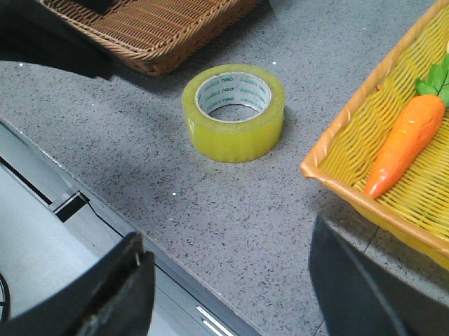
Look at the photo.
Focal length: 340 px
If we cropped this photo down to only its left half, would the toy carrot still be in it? No
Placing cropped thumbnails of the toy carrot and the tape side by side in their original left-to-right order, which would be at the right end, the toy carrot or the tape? The toy carrot
